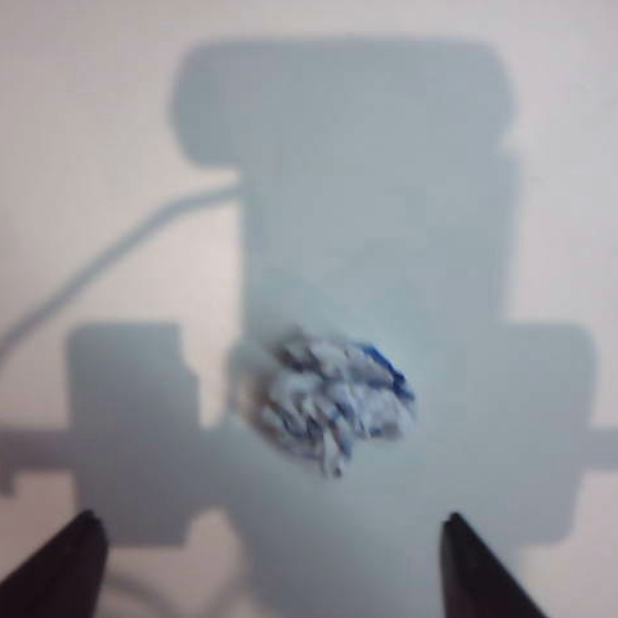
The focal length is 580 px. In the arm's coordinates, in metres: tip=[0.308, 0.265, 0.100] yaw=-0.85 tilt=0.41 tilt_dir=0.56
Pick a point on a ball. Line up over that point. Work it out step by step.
Ball: pixel (331, 398)
Where the gripper would land: (284, 419)
Offset right in the image ~ 0.012 m
Offset up in the image ~ 0.005 m
Image right, in the arm's axes = (cos(yaw), sin(yaw)) = (cos(-0.85), sin(-0.85)) = (0.660, -0.751)
Image up, in the arm's axes = (-sin(yaw), cos(yaw)) = (0.751, 0.660)
Move = offset right * image right + offset up * image up = 0.012 * (0.660, -0.751) + 0.005 * (0.751, 0.660) = (0.012, -0.006) m
New position = tip + move = (0.308, 0.265) + (0.012, -0.006) = (0.320, 0.259) m
Length of the move = sqrt(0.012**2 + (-0.006)**2) = 0.013 m
Already lined up (within 0.02 m)? 0.013 < 0.02, so yes
